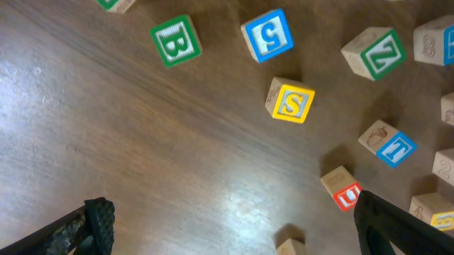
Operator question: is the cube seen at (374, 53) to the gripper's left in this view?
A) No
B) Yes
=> A
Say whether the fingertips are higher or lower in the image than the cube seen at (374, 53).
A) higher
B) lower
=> B
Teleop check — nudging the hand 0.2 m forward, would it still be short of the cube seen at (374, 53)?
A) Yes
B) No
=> B
